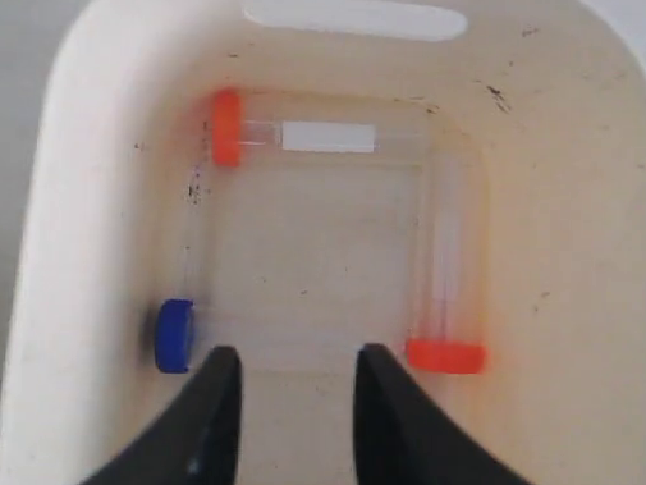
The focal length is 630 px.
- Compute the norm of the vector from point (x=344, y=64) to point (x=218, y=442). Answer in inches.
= 7.9
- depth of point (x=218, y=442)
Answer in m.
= 0.092
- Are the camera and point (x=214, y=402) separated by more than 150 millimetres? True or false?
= false
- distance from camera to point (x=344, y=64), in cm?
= 26.4
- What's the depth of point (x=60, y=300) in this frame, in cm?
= 19.6
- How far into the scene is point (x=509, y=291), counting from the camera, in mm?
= 296
